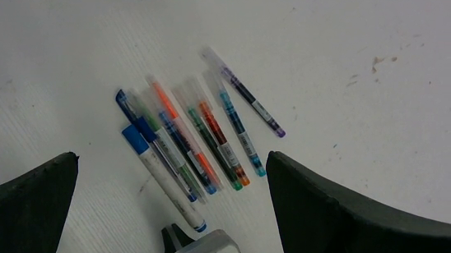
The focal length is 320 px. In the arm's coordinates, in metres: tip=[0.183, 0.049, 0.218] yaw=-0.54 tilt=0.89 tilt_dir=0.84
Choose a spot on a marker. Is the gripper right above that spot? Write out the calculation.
Marker: pixel (210, 56)
Going straight down, the gripper lands at: (139, 136)
Error right in the picture ~ 0.082 m
Error up in the picture ~ 0.092 m
Picture right, in the arm's axes = (cos(yaw), sin(yaw)) = (cos(-0.54), sin(-0.54)) = (0.858, -0.514)
Picture up, in the arm's axes = (-sin(yaw), cos(yaw)) = (0.514, 0.858)
Move = error right * picture right + error up * picture up = 0.082 * (0.858, -0.514) + 0.092 * (0.514, 0.858) = (0.118, 0.037) m
Target = tip + move = (0.183, 0.049) + (0.118, 0.037) = (0.301, 0.086) m
Length of the move = sqrt(0.118**2 + 0.037**2) = 0.124 m
Lined up (within 0.02 m)? 0.124 >= 0.02, so no
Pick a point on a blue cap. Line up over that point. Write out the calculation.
Blue cap: pixel (132, 134)
Going straight down, the gripper lands at: (139, 136)
Error right in the picture ~ -0.007 m
Error up in the picture ~ 0.003 m
Picture right, in the arm's axes = (cos(yaw), sin(yaw)) = (cos(-0.54), sin(-0.54)) = (0.858, -0.514)
Picture up, in the arm's axes = (-sin(yaw), cos(yaw)) = (0.514, 0.858)
Move = error right * picture right + error up * picture up = -0.007 * (0.858, -0.514) + 0.003 * (0.514, 0.858) = (-0.004, 0.006) m
Target = tip + move = (0.183, 0.049) + (-0.004, 0.006) = (0.179, 0.055) m
Length of the move = sqrt((-0.004)**2 + 0.006**2) = 0.007 m
Lined up already (within 0.02 m)? 0.007 < 0.02, so yes
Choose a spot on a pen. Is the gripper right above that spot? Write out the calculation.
Pen: pixel (214, 80)
Going straight down, the gripper lands at: (139, 136)
Error right in the picture ~ 0.087 m
Error up in the picture ~ 0.064 m
Picture right, in the arm's axes = (cos(yaw), sin(yaw)) = (cos(-0.54), sin(-0.54)) = (0.858, -0.514)
Picture up, in the arm's axes = (-sin(yaw), cos(yaw)) = (0.514, 0.858)
Move = error right * picture right + error up * picture up = 0.087 * (0.858, -0.514) + 0.064 * (0.514, 0.858) = (0.108, 0.010) m
Target = tip + move = (0.183, 0.049) + (0.108, 0.010) = (0.291, 0.059) m
Length of the move = sqrt(0.108**2 + 0.010**2) = 0.108 m
Lined up (within 0.02 m)? 0.108 >= 0.02, so no
